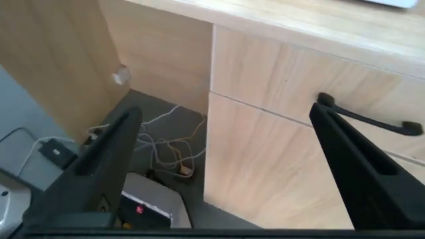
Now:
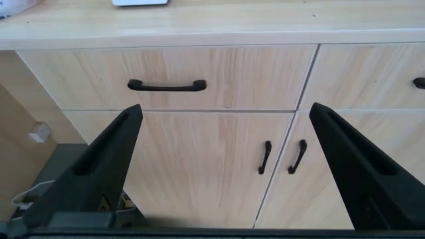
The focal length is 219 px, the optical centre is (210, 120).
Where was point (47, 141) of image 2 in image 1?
[124, 84]
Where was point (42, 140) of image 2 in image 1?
[121, 82]
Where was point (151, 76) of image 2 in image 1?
[354, 97]
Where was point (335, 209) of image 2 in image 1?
out of view
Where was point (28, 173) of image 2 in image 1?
[103, 110]
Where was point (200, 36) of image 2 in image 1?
out of view
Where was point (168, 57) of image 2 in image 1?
[402, 88]
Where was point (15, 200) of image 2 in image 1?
[90, 130]
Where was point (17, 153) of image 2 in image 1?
[100, 89]
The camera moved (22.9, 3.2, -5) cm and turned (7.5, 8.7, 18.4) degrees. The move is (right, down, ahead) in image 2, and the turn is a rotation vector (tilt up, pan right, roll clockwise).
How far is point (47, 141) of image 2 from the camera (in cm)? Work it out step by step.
Same point in image 1: (124, 84)
Lens distortion: small
With the camera's turn undone = (124, 84) rotated by (-7.5, -8.7, -18.4) degrees = (81, 147)
Parallax in x = 81 - 47 = 34 px
Pixels from centre = 81 - 210 = -129 px
Depth = (focal length × move right - pixels from centre × move ahead) / parallax = (219 × 22.9 - (-129) × (-5)) / 34 = (5015.1 - 645) / 34 = 4370.1 / 34 = 128.5 cm
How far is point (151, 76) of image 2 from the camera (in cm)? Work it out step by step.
Same point in image 1: (354, 97)
Lens distortion: small
With the camera's turn undone = (354, 97) rotated by (-7.5, -8.7, -18.4) degrees = (300, 91)
Parallax in x = 300 - 151 = 149 px
Pixels from centre = 300 - 210 = 90 px
Depth = (focal length × move right - pixels from centre × move ahead) / parallax = (219 × 22.9 - 90 × (-5)) / 149 = (5015.1 - (-450)) / 149 = 5465.1 / 149 = 36.7 cm
